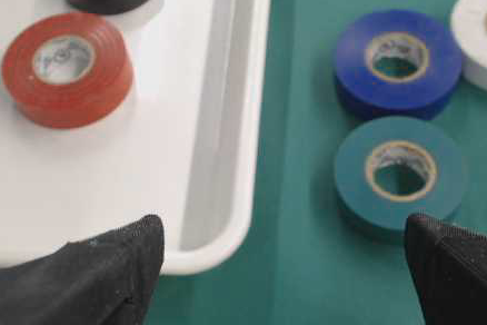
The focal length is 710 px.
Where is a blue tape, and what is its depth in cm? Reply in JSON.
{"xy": [370, 95], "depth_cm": 39.9}
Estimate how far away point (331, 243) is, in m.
0.38
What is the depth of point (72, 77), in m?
0.43
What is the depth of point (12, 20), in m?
0.46
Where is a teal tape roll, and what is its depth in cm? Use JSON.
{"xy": [410, 145], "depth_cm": 38.3}
